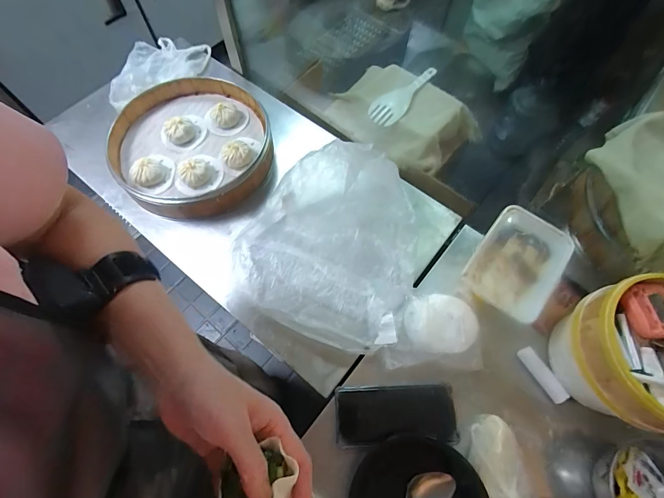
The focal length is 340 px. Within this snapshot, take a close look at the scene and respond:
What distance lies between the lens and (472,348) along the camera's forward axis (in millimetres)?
515

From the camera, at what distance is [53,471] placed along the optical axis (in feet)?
0.67

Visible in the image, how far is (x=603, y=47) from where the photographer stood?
1159 millimetres

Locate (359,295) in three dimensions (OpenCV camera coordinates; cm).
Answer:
(4.6, 7.7, 56.0)

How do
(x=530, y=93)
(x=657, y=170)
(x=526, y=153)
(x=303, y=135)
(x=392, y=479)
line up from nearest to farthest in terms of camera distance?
(x=392, y=479) < (x=657, y=170) < (x=303, y=135) < (x=530, y=93) < (x=526, y=153)

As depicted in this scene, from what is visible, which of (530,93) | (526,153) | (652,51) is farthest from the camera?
(526,153)

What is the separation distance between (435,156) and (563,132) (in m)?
1.02

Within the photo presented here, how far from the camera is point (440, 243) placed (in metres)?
0.61

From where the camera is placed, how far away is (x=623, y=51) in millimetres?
1129

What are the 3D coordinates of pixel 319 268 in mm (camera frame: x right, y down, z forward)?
(-21, 33, 573)

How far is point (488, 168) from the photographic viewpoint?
184.2cm

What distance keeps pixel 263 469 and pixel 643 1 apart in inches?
57.83

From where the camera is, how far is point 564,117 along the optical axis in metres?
1.48

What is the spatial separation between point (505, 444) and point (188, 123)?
0.73 meters

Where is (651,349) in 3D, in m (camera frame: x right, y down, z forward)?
(0.381, 0.120, 0.405)

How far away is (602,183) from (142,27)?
1611 millimetres

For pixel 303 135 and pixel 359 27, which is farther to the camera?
pixel 359 27

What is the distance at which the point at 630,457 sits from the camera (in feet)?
1.45

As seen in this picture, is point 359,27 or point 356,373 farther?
point 359,27

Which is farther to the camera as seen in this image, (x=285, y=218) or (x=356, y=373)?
(x=285, y=218)

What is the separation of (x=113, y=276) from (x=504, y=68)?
184.6 centimetres

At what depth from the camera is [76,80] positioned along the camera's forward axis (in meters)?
1.24

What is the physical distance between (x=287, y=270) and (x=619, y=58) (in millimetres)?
1393
